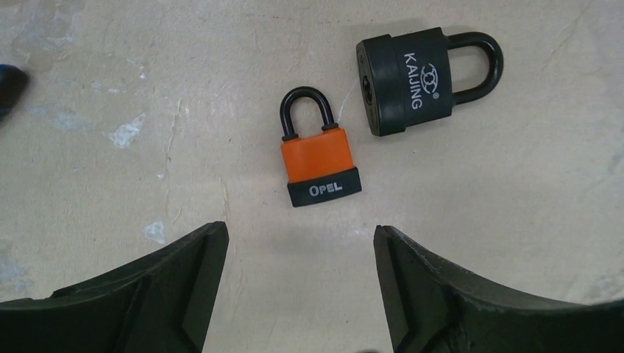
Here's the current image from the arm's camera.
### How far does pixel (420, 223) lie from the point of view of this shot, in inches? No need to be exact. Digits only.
9

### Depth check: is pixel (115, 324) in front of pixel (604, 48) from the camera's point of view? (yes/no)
yes

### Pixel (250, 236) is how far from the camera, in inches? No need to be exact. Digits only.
9

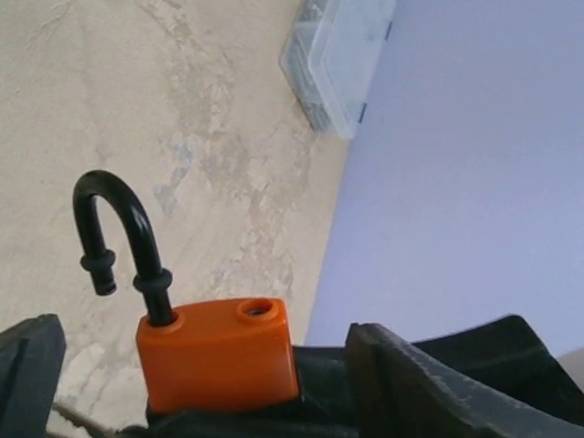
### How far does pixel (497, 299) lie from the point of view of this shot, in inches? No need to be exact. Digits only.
27

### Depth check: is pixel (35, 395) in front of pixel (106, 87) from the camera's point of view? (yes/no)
yes

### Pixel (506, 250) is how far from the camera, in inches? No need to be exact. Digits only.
28

